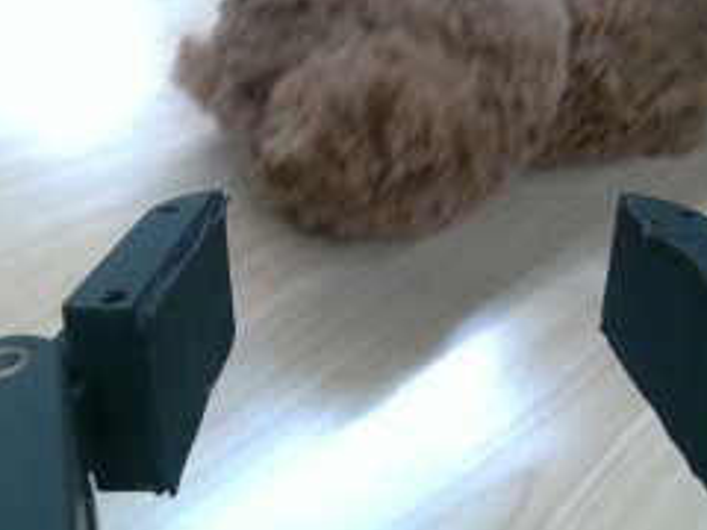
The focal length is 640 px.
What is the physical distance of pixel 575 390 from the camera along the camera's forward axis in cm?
22.3

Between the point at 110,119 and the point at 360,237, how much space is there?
0.135m

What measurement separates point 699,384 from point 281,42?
0.625 feet

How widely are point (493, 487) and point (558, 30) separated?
6.38 inches

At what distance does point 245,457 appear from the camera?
200mm

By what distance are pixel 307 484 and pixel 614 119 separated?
0.209m

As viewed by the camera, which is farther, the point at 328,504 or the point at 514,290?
the point at 514,290

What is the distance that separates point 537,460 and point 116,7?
0.329 meters

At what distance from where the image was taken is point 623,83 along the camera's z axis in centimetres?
27.5

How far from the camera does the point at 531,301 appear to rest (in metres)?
0.248

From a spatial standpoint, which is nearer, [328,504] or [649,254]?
[649,254]

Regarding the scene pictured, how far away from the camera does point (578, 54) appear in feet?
0.880

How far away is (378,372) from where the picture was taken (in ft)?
0.731

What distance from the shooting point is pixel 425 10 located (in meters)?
0.215

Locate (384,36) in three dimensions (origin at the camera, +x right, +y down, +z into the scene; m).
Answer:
(0.011, -0.078, 0.215)

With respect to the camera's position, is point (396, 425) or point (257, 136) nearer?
point (396, 425)

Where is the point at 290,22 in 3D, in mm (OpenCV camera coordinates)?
(-22, -87, 227)

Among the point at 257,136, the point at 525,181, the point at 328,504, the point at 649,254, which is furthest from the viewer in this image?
the point at 525,181

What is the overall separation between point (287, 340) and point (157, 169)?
0.107 metres

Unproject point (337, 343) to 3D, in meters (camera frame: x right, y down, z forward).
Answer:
(-0.005, 0.028, 0.229)

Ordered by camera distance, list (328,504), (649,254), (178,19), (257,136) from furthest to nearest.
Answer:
(178,19), (257,136), (328,504), (649,254)

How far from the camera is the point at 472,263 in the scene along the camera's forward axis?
25.9 centimetres

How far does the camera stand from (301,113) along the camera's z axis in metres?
0.220
